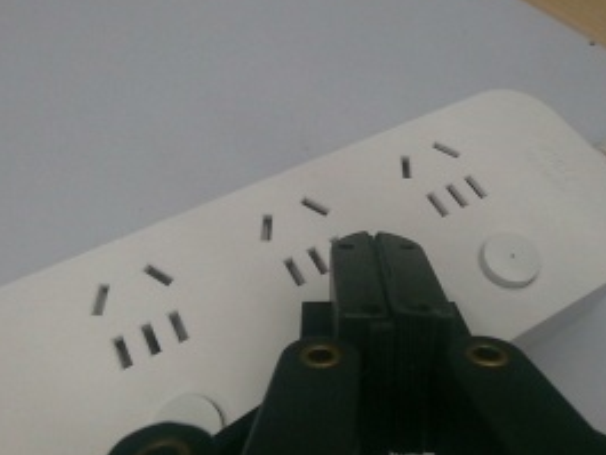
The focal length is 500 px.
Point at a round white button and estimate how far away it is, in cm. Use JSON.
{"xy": [511, 257], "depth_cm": 11.9}
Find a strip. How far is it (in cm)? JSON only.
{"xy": [174, 316], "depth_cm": 11.2}
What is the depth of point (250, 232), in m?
0.12
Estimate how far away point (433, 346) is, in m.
0.07
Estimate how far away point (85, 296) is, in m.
0.11
